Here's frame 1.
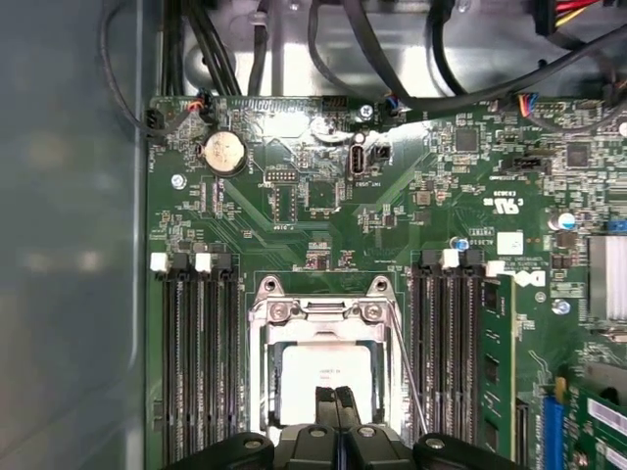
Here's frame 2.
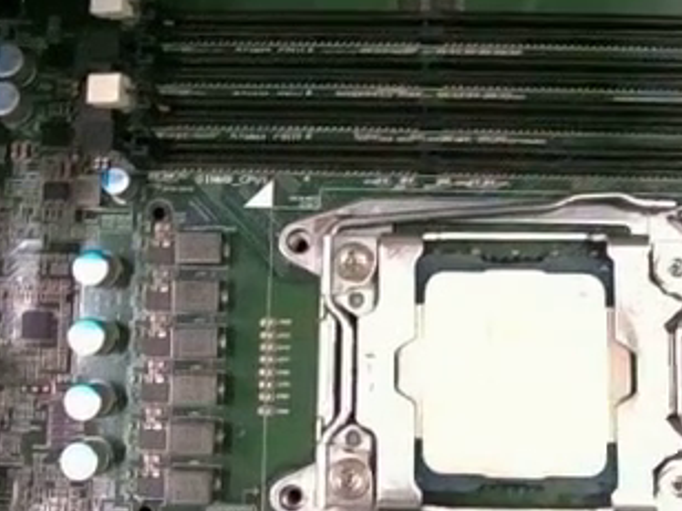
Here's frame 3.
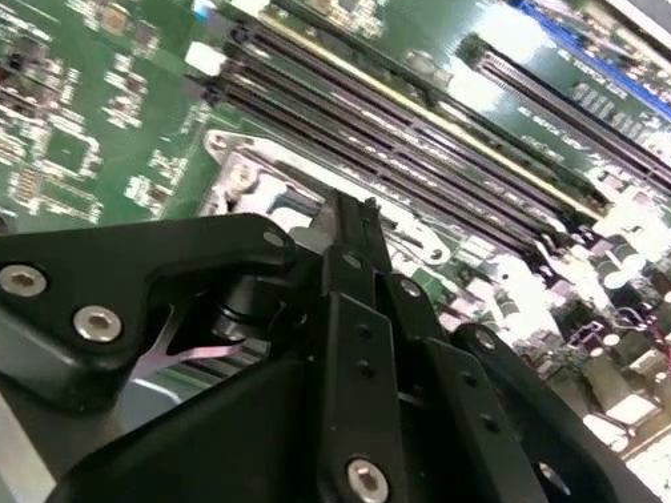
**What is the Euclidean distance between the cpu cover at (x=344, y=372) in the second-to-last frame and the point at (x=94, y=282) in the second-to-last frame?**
57 mm

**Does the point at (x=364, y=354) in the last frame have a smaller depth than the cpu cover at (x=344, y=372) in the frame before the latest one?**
yes

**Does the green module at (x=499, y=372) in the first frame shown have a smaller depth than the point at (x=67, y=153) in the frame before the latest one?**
yes

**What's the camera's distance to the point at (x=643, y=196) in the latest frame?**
199 mm

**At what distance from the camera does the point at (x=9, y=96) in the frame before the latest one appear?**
195 mm

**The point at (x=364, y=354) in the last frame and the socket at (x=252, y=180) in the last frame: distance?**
113 mm

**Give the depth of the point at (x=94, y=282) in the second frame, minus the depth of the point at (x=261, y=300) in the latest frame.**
81 mm

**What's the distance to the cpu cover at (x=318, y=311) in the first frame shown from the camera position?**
190 mm

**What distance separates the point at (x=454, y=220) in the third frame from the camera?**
198 mm

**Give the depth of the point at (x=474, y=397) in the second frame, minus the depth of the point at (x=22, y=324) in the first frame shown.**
70 mm

